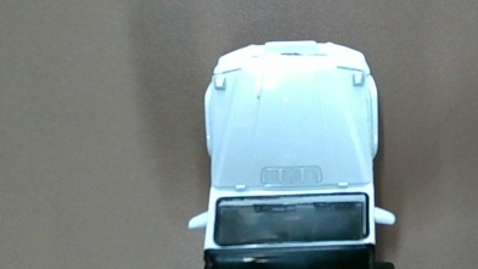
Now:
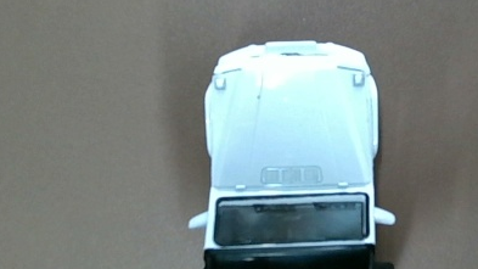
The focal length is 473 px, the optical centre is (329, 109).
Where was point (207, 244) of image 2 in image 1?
moved
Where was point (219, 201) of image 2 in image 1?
moved
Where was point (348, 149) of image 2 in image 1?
moved
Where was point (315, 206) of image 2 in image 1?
moved
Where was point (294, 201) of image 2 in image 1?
moved
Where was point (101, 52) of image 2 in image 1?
out of view
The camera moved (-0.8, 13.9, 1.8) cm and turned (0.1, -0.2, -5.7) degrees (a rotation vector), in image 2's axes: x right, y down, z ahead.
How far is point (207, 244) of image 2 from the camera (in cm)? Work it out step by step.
In image 1: it moved, so can't triangulate
Estimated depth ~ 12.2 cm
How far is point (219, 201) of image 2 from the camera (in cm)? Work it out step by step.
In image 1: it moved, so can't triangulate
Estimated depth ~ 12.6 cm
